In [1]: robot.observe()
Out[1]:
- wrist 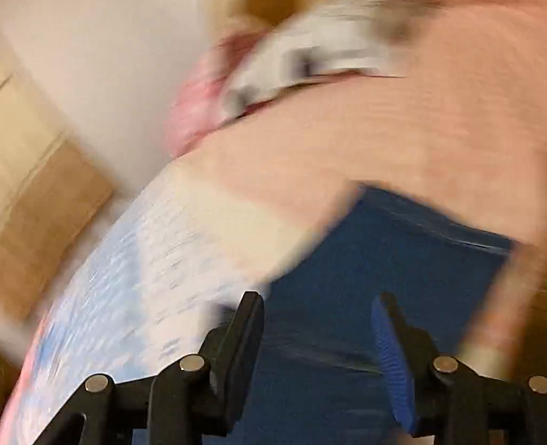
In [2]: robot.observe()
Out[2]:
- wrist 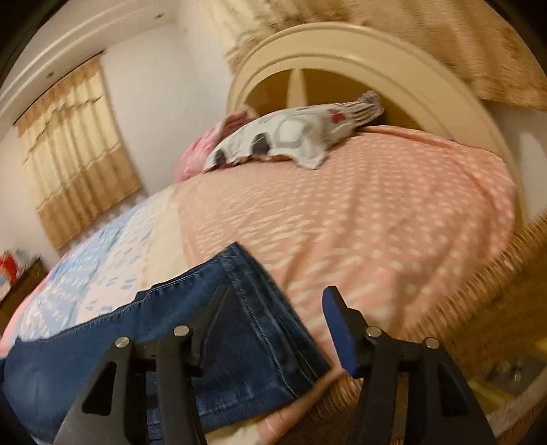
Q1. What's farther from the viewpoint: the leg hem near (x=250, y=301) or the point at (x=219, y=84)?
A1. point at (x=219, y=84)

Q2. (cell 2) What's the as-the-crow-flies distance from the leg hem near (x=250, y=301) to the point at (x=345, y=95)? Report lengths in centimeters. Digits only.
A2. 69.0

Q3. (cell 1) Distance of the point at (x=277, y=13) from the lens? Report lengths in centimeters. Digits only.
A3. 97.0

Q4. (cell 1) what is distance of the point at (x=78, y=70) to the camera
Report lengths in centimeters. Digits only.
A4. 187.9

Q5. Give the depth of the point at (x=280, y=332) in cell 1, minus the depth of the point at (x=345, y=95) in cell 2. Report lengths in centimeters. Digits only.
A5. -31.3

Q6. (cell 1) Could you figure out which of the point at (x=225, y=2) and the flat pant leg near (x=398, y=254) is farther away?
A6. point at (x=225, y=2)

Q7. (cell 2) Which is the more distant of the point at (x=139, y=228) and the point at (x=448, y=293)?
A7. point at (x=139, y=228)

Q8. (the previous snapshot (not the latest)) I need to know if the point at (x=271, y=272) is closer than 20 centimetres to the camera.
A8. No.

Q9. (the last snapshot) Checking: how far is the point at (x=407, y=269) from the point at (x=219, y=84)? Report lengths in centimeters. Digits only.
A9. 183.3

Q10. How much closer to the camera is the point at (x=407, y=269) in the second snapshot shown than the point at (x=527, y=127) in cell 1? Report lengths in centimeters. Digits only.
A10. 5.8

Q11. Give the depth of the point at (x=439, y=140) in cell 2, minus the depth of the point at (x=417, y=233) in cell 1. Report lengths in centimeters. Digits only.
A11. 6.1

